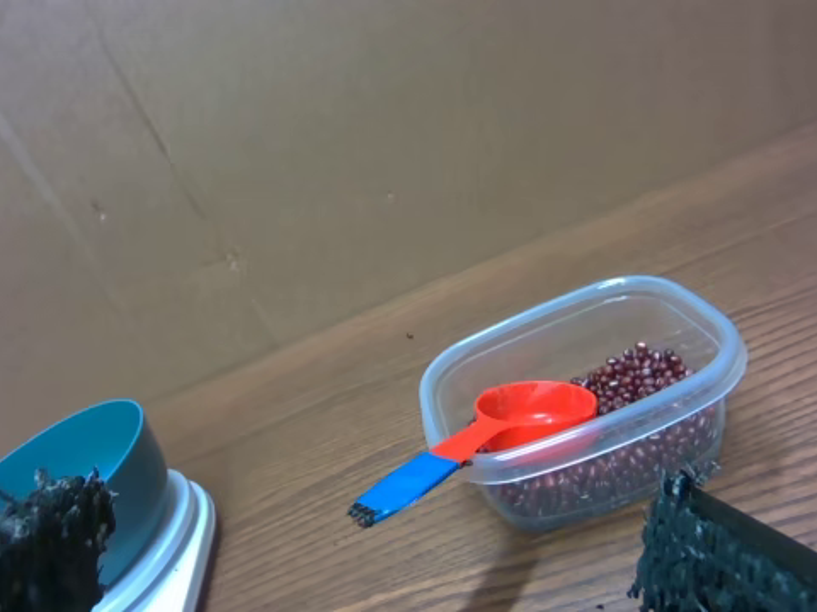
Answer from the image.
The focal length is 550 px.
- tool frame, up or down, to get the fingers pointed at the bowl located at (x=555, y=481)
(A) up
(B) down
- (B)
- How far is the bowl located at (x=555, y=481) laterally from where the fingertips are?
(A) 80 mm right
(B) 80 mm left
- (A)
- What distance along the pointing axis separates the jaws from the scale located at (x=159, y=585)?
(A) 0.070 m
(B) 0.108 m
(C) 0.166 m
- (C)
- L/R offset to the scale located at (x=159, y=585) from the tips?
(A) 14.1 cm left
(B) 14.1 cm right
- (A)
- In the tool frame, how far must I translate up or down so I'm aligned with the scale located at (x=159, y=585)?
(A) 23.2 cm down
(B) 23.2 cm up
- (A)
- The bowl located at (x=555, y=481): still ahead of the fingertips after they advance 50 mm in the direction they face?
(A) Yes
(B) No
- (A)
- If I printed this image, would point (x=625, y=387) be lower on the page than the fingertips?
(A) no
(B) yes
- (A)
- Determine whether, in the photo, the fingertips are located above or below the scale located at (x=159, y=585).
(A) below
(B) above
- (B)
